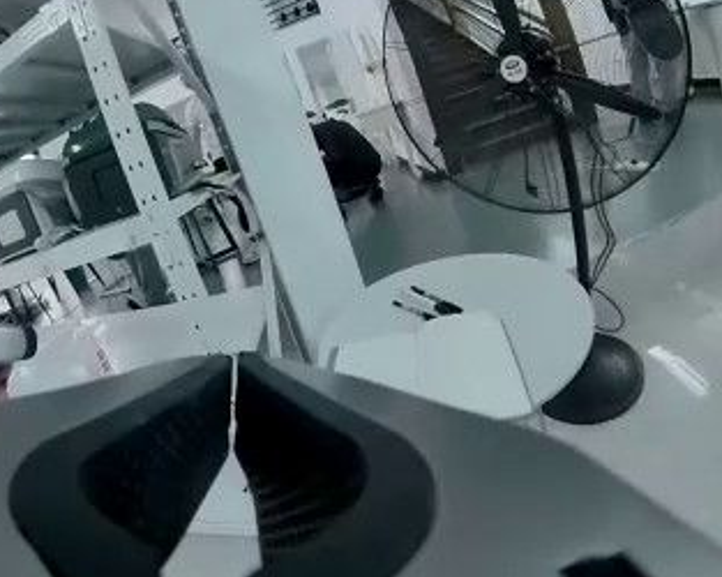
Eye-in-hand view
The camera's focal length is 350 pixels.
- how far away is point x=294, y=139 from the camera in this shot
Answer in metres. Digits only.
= 0.881
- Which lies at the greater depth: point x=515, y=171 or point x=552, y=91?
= point x=515, y=171
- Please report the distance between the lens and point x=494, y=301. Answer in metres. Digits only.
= 0.707
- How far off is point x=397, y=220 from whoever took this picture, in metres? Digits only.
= 2.783
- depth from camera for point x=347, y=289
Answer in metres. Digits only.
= 1.088
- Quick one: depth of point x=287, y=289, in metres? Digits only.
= 1.062
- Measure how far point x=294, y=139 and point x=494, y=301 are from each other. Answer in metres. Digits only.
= 0.628
